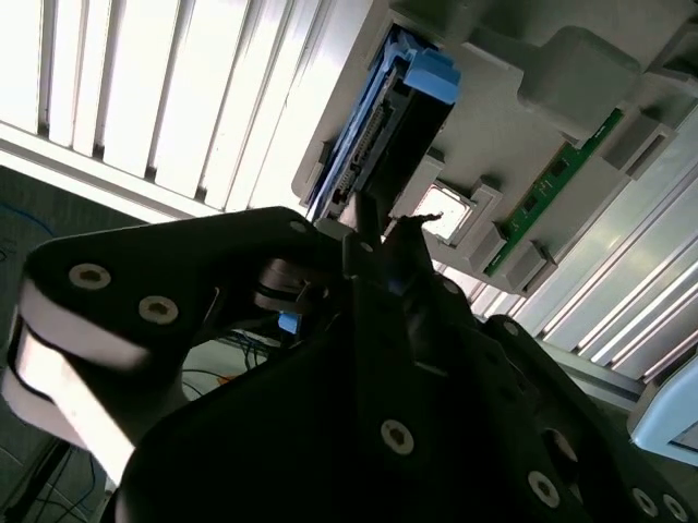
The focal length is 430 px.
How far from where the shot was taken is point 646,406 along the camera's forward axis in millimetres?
378

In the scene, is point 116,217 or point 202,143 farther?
point 116,217

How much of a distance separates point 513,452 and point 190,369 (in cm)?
151.2

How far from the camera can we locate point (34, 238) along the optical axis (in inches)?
54.00

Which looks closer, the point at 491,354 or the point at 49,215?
the point at 491,354

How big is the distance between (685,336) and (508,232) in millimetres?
211

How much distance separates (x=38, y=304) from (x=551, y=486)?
0.085 metres

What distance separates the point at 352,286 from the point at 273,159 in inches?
9.38

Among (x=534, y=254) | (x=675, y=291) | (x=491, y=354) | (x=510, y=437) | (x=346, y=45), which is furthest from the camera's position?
(x=675, y=291)

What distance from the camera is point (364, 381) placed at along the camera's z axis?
71 mm

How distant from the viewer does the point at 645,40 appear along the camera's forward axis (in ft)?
0.833

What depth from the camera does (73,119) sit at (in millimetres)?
307

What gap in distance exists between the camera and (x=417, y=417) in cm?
6.9

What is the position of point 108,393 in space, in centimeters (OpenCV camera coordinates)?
(-3.8, 2.1, 6.7)

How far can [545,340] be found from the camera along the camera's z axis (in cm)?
38.7

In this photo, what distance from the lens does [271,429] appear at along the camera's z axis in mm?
65

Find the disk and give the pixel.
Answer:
[383, 131]

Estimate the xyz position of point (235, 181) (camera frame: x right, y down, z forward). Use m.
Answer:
(-0.085, -0.059, 0.325)
